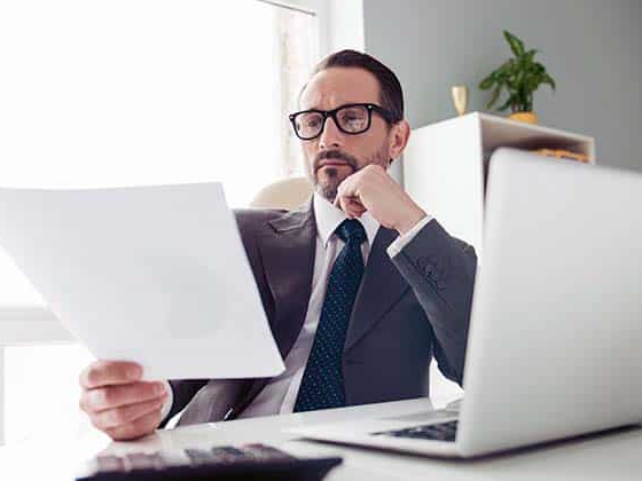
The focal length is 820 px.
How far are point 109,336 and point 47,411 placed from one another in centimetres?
219

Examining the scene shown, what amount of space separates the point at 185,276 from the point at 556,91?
4.03m

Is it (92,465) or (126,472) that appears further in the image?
(92,465)

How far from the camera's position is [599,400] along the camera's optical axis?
2.34ft

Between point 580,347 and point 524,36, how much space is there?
3.97 meters

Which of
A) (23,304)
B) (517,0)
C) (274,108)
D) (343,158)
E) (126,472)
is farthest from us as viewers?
(517,0)

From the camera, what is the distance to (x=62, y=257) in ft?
2.52

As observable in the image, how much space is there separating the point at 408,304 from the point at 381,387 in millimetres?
162

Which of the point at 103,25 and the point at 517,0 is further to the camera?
the point at 517,0

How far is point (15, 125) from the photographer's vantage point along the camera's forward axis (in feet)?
9.21

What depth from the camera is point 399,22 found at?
3719mm

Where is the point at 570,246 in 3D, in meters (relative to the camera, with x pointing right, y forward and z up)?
(0.18, 0.62, 0.00)

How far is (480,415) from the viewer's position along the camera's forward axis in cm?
59

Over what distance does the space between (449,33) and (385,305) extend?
278 centimetres

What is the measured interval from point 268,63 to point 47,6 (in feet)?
3.22

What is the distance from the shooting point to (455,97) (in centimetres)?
362

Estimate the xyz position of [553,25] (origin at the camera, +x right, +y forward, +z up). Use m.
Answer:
(1.26, 4.56, 1.17)

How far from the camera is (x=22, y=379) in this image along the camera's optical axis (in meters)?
2.76

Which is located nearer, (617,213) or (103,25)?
(617,213)

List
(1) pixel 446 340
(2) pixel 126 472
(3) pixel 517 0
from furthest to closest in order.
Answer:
(3) pixel 517 0 > (1) pixel 446 340 > (2) pixel 126 472

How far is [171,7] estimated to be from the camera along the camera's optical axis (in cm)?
323

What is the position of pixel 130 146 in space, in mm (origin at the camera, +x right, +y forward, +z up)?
(-718, 3058, 356)

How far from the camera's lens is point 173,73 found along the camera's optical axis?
126 inches
